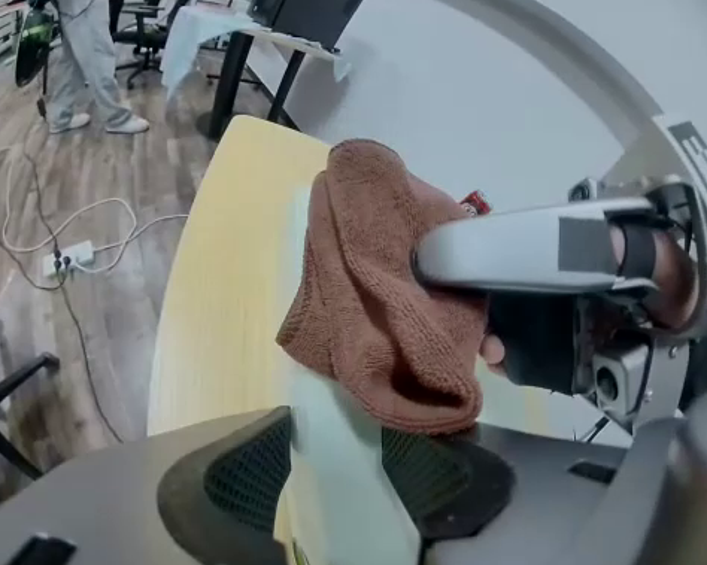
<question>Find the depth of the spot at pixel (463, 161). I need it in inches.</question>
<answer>36.7</answer>
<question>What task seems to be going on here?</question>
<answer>A brown cloth is being handled over a table with grippers, perhaps to fold it or wipe the surface.</answer>
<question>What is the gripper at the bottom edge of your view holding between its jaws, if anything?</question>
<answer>Nothing appears to be gripped between the jaws at the bottom edge, which are open.</answer>
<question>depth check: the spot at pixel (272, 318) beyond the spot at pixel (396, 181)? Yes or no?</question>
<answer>yes</answer>
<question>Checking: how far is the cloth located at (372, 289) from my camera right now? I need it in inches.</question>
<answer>4.3</answer>
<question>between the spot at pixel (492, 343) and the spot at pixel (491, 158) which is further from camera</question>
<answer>spot at pixel (491, 158)</answer>
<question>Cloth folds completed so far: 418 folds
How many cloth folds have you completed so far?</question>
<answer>I have completed 418 folds so far.</answer>
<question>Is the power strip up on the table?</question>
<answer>No, the power strip is on the floor.</answer>
